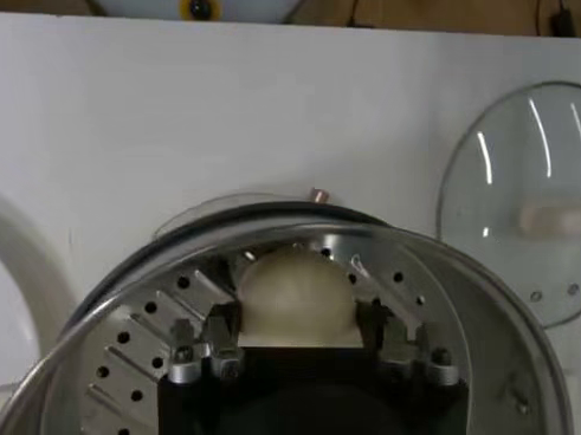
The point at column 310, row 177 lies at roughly 383 millimeters from the camera.
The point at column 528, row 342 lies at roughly 206 millimeters from the camera.
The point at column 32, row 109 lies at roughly 316 millimeters from the camera.
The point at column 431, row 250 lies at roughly 178 millimeters from the camera.
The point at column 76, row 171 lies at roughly 330 millimeters from the camera.
